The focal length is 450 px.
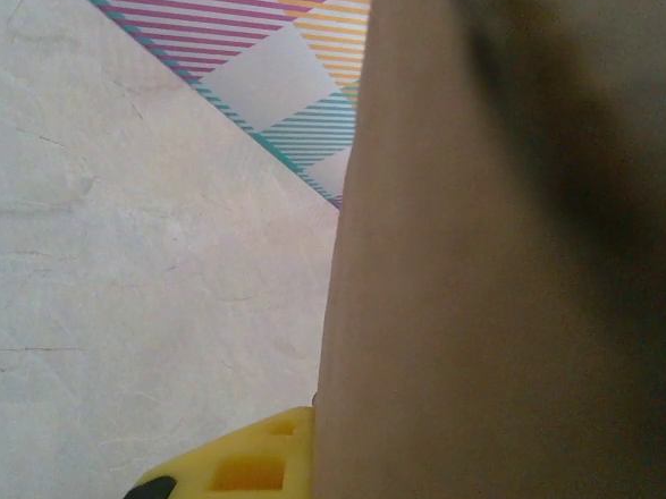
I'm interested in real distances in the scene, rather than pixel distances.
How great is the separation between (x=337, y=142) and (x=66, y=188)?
323 millimetres

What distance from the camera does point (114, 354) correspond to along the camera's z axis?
17.9 cm

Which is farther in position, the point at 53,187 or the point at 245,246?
the point at 245,246

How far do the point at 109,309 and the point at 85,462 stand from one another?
0.060 metres

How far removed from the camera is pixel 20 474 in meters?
0.133

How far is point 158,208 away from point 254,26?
0.166 metres

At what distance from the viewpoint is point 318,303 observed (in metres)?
0.392

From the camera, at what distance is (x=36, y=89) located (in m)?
0.189

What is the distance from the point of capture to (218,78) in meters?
0.355

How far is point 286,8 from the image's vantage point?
313 millimetres

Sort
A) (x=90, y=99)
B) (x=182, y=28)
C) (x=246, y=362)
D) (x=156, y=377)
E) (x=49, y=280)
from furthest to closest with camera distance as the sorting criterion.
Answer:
(x=182, y=28) → (x=246, y=362) → (x=90, y=99) → (x=156, y=377) → (x=49, y=280)

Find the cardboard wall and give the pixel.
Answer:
(506, 276)

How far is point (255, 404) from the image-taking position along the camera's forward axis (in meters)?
0.257

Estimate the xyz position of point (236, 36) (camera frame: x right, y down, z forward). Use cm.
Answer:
(-7.0, -15.5, 32.3)

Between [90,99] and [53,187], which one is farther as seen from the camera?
[90,99]

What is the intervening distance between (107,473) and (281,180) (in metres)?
0.296

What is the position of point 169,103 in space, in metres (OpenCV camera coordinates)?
(-0.105, -0.094, 0.283)

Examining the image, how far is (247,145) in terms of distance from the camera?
1.215 feet
